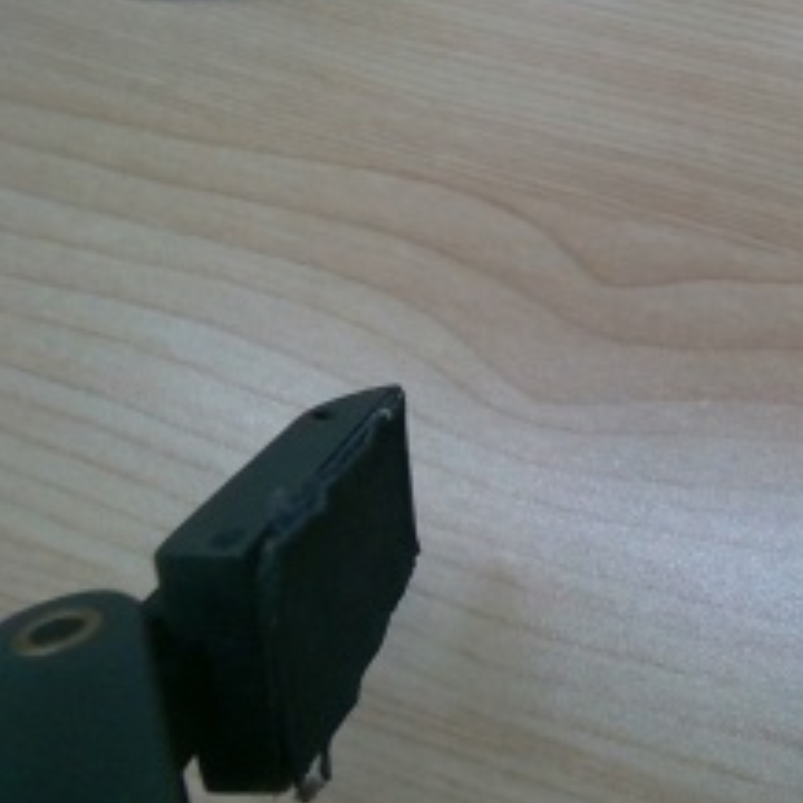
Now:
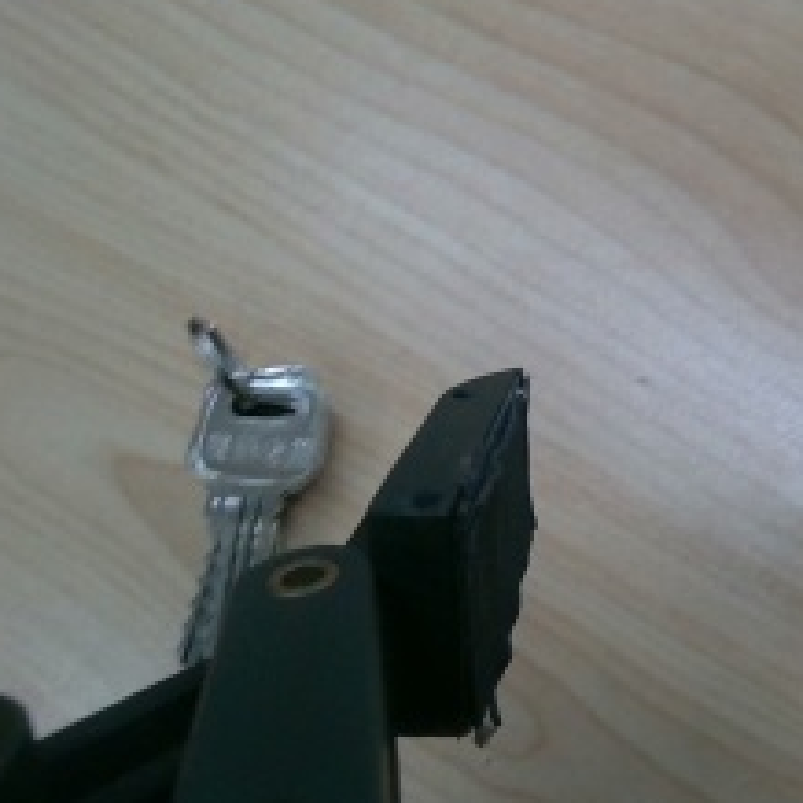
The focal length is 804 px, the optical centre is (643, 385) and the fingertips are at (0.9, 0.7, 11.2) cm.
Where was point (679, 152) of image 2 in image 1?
[392, 263]
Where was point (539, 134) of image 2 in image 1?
[230, 273]
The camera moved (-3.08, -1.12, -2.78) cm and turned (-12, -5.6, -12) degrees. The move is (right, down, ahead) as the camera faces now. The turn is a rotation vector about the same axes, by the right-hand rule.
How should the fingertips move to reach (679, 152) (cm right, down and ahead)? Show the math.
In image 1: (392, 263)
Lens distortion: small
With the camera's turn undone = (392, 263) rotated by (12, 5.6, 12) degrees = (513, 44)
Parallax in x = 513 - 679 = -166 px
Pixels from centre = 513 - 643 = -130 px
Depth = (focal length * move right - pixels from centre * move ahead) / parallax = (804 * (-3.08) - (-130) * (-2.78)) / (-166) = (-2476.32 - 361.4) / (-166) = -2837.72 / (-166) = 17.1 cm
Right of the camera = (x - centre x) * depth / focal length = (679 - 643) * 17.1 / 804 = 0.8 cm
Down from the camera = (y - centre y) * depth / focal length = (152 - 385) * 17.1 / 804 = -5.0 cm
From the fingertips = (right, down, depth) - fingertips = (0.8, -5.0, 17.1) - (0.9, 0.7, 11.2) = (-0.1, -5.7, 5.9) cm
Between the fingers? no
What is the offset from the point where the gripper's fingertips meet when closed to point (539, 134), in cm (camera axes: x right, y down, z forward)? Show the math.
In image 1: (230, 273)
Lens distortion: small
With the camera's turn undone = (230, 273) rotated by (12, 5.6, 12) degrees = (352, 24)
Parallax in x = 352 - 539 = -187 px
Pixels from centre = 352 - 643 = -291 px
Depth = (focal length * move right - pixels from centre * move ahead) / parallax = (804 * (-3.08) - (-291) * (-2.78)) / (-187) = (-2476.32 - 808.98) / (-187) = -3285.3 / (-187) = 17.6 cm
Right of the camera = (x - centre x) * depth / focal length = (539 - 643) * 17.6 / 804 = -2.3 cm
Down from the camera = (y - centre y) * depth / focal length = (134 - 385) * 17.6 / 804 = -5.5 cm
From the fingertips = (right, down, depth) - fingertips = (-2.3, -5.5, 17.6) - (0.9, 0.7, 11.2) = (-3.2, -6.2, 6.4) cm
Between the fingers? no
